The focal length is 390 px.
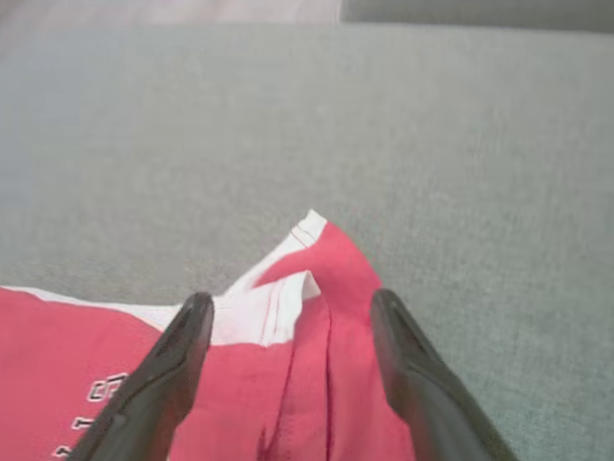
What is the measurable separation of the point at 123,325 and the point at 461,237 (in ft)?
0.526

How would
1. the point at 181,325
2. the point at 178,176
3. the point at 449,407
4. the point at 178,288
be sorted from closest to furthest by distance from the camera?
the point at 449,407 < the point at 181,325 < the point at 178,288 < the point at 178,176

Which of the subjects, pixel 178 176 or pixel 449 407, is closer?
pixel 449 407

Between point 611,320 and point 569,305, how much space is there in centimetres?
1.5

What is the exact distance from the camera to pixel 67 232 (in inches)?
10.11

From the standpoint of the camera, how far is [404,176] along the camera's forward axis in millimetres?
211

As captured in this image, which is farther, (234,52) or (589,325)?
(234,52)

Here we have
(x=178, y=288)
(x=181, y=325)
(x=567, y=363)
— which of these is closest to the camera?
(x=181, y=325)

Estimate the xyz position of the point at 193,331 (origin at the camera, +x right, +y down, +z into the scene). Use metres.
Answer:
(-0.027, 0.024, 0.090)

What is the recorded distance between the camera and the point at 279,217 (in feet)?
0.712

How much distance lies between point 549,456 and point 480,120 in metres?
0.163

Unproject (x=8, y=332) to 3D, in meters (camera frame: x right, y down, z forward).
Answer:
(-0.152, 0.051, 0.184)

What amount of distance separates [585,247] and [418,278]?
70 mm

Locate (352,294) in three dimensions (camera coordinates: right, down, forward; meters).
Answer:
(0.018, 0.026, 0.156)

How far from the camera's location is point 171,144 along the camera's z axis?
0.891ft

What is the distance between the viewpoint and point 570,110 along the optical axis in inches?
8.32

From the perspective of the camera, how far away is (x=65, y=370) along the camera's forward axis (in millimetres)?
163

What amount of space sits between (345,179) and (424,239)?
0.056 meters

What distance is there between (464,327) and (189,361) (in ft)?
0.412

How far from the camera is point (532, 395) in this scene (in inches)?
5.84

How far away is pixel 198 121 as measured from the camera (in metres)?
0.277

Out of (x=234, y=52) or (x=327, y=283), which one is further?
(x=234, y=52)

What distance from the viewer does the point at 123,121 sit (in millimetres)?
301
